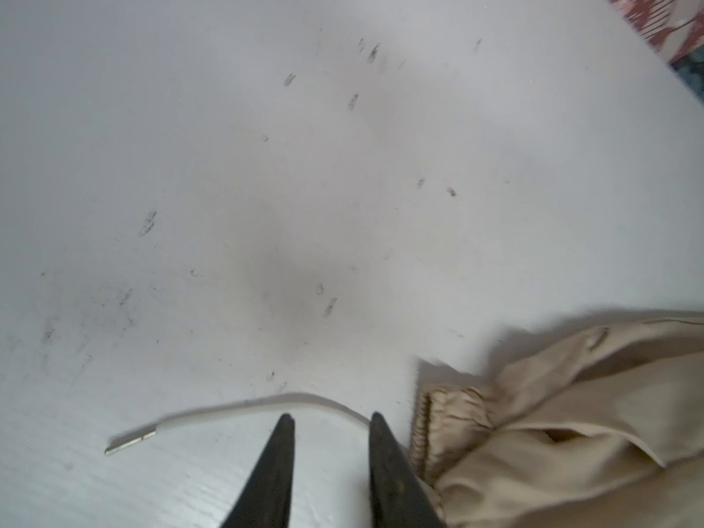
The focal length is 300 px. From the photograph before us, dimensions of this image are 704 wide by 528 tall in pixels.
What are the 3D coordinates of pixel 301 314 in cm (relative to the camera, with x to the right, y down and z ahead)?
(-2.8, 2.5, 15.8)

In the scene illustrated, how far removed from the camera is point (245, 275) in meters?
0.150

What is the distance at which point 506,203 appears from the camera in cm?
21.8

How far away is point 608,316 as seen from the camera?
243 millimetres

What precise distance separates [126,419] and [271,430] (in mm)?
64

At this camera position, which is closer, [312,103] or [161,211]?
[161,211]

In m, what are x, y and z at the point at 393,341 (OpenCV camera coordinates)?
(0.023, 0.042, 0.177)

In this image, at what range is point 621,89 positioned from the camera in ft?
0.925

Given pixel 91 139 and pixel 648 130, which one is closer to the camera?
pixel 91 139

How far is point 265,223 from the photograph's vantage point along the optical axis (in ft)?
0.512

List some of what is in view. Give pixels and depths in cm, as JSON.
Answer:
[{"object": "white drawstring", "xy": [238, 411], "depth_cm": 14.3}]

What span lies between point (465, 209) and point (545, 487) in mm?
146

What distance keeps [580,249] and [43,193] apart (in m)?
0.334

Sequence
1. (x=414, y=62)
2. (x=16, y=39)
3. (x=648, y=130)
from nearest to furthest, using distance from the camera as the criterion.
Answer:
(x=16, y=39), (x=414, y=62), (x=648, y=130)

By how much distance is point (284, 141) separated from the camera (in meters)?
0.164

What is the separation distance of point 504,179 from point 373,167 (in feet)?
0.336

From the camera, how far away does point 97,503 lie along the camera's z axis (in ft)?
0.392

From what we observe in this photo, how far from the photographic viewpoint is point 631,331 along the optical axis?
23.0 centimetres
